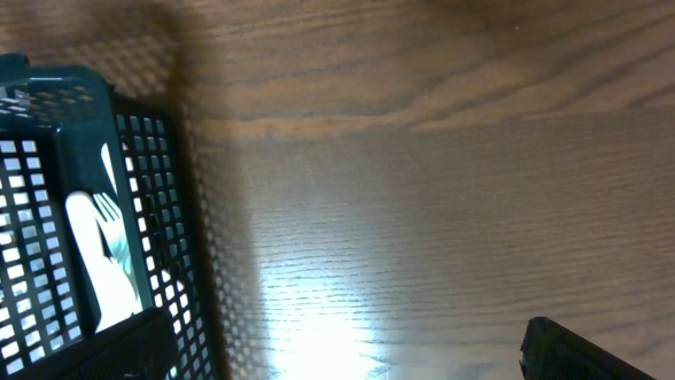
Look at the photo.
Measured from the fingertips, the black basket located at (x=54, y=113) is 10.9 inches away.
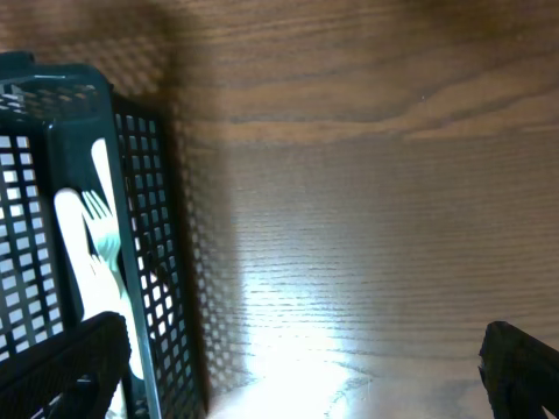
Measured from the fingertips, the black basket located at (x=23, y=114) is 10.9 inches away.
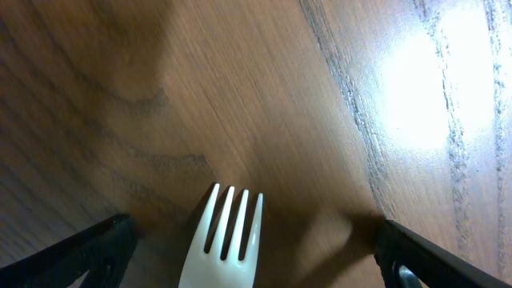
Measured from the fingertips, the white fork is 0.7 inches away.
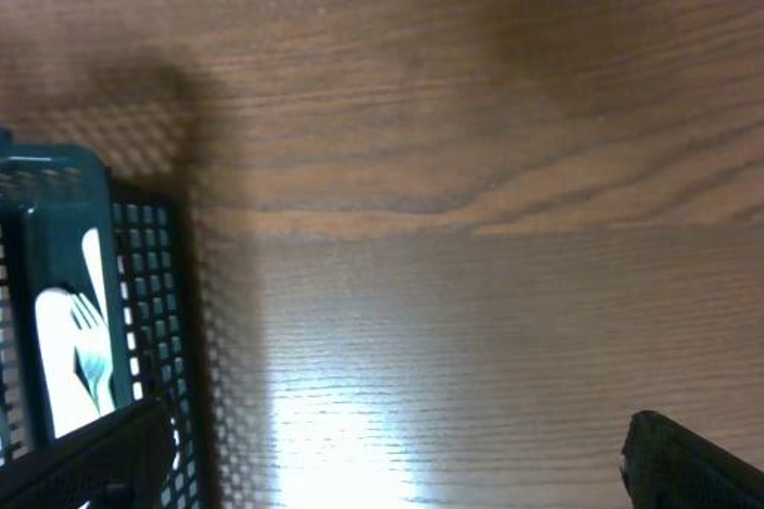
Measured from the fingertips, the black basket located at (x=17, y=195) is 11.2 inches away.
